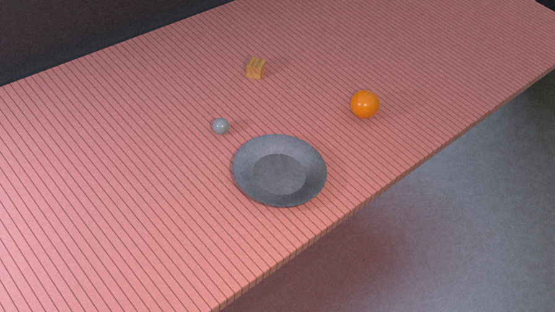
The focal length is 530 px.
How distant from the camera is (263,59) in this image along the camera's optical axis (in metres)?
1.410

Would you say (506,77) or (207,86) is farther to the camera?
(506,77)

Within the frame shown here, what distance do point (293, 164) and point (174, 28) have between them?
0.589 metres

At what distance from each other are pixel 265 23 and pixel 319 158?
22.11 inches

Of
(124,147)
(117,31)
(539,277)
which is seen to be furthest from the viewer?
(539,277)

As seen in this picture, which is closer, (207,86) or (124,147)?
(124,147)

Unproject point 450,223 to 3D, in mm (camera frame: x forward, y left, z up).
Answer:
(1996, -647, -254)

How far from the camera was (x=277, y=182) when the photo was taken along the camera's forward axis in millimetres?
1181

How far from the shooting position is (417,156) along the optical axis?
128.7 cm

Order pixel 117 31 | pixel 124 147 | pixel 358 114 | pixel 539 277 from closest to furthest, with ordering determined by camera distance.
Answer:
1. pixel 124 147
2. pixel 358 114
3. pixel 117 31
4. pixel 539 277

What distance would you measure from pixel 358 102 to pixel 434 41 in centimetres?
46.5

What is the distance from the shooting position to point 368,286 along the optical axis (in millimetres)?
1784

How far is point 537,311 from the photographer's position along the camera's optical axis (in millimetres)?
1788

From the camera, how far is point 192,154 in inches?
47.86

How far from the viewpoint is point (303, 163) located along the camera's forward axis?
1.226 m

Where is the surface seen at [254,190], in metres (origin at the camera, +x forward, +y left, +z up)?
(1.148, 0.049, -0.075)

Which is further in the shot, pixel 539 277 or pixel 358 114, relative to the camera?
pixel 539 277

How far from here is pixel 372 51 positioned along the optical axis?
155.2 centimetres

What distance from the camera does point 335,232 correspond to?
1.914 metres

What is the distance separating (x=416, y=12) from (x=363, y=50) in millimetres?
305

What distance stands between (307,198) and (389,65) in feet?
1.881

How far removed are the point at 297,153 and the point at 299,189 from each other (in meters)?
0.103

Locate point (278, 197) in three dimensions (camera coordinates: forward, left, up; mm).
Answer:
(1151, -2, -89)
